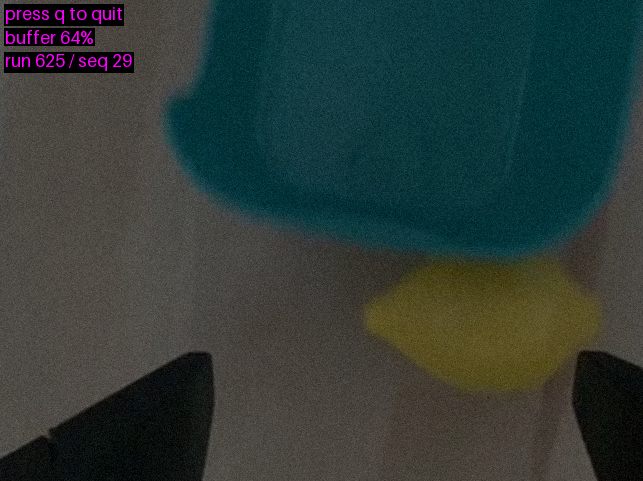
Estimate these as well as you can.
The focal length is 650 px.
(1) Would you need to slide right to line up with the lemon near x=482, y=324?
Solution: Yes
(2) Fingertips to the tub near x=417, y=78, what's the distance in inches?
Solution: 4.7 inches
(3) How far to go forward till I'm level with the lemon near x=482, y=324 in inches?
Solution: 2.1 inches
